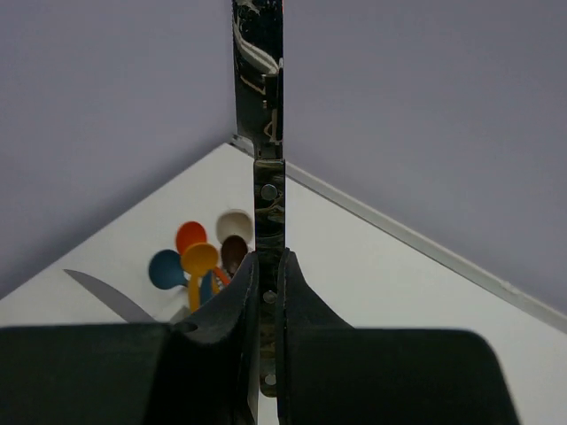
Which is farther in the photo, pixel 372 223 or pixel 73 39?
pixel 372 223

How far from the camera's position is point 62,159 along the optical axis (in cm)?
50.4

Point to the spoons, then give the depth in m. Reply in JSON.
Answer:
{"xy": [199, 262], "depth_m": 0.381}

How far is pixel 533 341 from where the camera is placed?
1.683 feet

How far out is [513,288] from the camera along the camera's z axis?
57.9cm

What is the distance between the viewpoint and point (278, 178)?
0.132 metres

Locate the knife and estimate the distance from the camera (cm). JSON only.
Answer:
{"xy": [265, 133], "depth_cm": 12.9}

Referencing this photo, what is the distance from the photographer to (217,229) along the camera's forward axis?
410mm

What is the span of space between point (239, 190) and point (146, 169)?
176mm

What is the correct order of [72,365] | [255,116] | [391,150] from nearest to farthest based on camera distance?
[72,365]
[255,116]
[391,150]

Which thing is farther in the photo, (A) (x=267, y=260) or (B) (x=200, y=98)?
(B) (x=200, y=98)

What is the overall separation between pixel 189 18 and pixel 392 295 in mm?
549

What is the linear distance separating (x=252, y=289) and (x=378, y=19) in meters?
0.479

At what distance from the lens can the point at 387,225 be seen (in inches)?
25.66

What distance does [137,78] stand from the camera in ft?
1.771

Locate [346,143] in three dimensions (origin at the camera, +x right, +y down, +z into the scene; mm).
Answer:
(110, -127, 628)

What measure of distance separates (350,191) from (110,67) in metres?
0.459

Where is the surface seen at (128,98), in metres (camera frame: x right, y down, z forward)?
(-0.246, -0.182, 0.543)

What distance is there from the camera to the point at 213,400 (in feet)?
0.169
